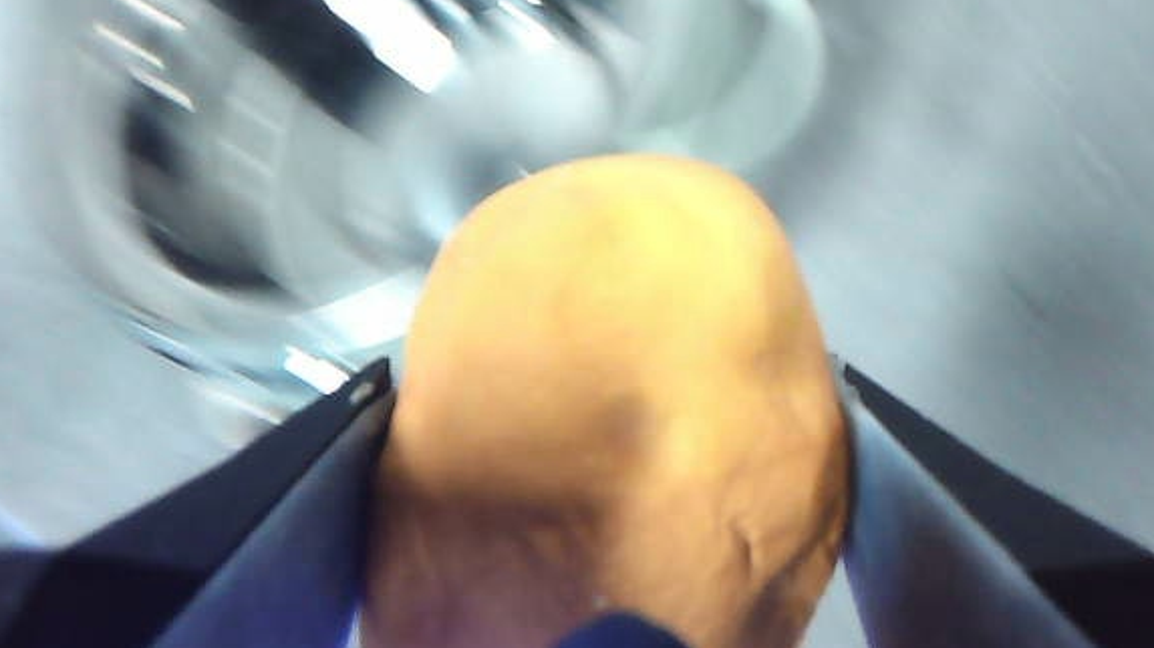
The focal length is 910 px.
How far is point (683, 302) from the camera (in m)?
0.099
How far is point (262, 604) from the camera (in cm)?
8.6
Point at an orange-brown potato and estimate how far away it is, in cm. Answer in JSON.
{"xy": [617, 425], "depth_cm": 9.3}
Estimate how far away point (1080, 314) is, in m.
0.314
